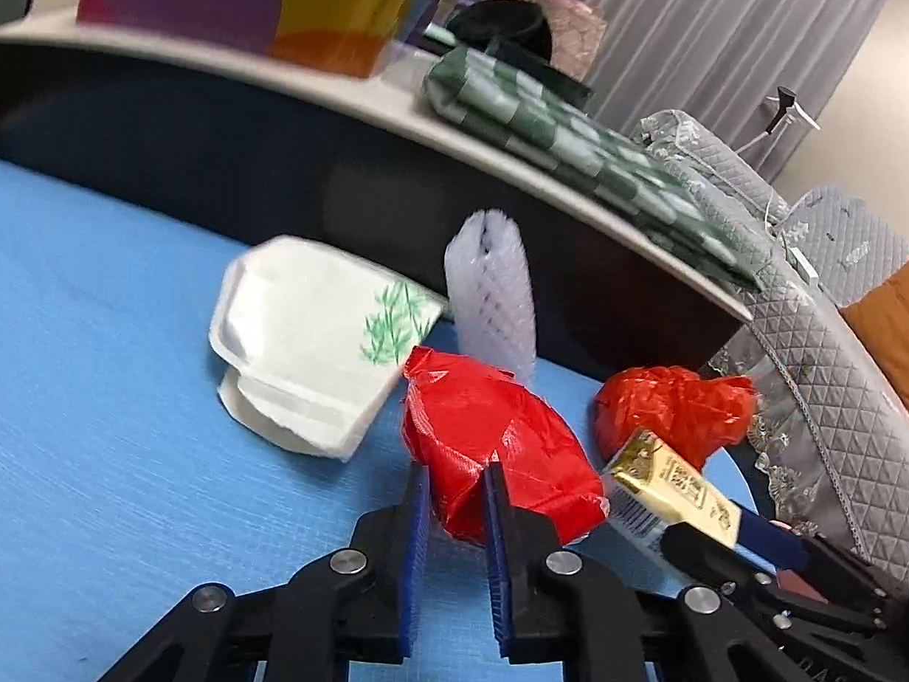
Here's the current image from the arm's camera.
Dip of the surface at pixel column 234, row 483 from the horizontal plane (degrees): 0
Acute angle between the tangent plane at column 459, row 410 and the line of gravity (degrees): 79
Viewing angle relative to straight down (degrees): 52
